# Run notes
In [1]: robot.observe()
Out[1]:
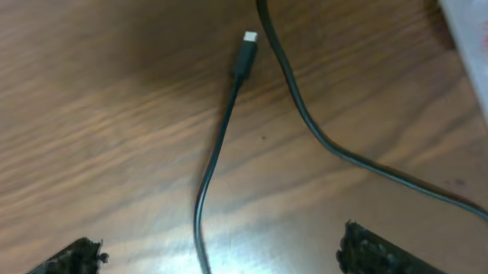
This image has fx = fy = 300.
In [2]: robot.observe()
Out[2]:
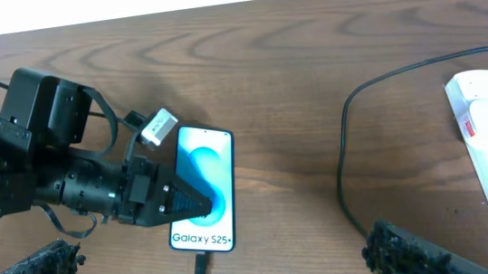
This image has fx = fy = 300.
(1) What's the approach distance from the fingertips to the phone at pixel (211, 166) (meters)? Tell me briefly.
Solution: Something like 0.271 meters.
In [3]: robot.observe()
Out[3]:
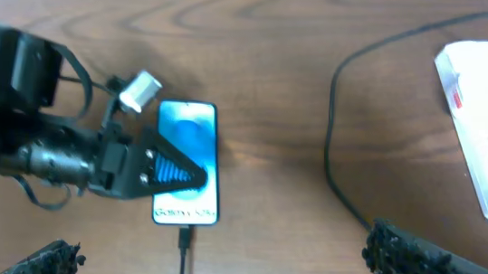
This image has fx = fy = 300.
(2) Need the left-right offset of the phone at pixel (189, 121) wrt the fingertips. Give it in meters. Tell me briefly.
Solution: Roughly 0.028 meters left.
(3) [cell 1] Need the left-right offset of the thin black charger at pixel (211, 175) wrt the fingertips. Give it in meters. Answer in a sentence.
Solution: It's 0.001 meters right.
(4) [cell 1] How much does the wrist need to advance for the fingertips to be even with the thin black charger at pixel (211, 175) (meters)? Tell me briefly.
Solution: 0.111 meters.
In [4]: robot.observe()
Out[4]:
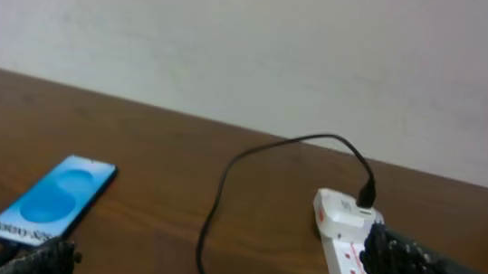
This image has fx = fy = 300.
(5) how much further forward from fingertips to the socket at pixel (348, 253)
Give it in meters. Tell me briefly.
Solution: 0.176 meters from the fingertips.
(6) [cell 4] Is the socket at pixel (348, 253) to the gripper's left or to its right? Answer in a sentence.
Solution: The answer is right.
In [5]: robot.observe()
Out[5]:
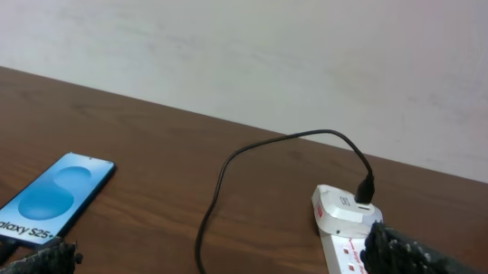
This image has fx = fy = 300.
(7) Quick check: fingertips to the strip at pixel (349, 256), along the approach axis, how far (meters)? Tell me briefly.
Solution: 0.169 meters more.
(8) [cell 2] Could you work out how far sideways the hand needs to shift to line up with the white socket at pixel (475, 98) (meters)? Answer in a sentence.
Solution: I'd say 0.305 meters right.
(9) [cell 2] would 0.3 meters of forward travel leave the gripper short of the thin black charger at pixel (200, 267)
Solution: no
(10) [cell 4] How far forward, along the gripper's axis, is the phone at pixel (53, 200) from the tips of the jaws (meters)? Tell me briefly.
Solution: 0.210 meters in the pointing direction.
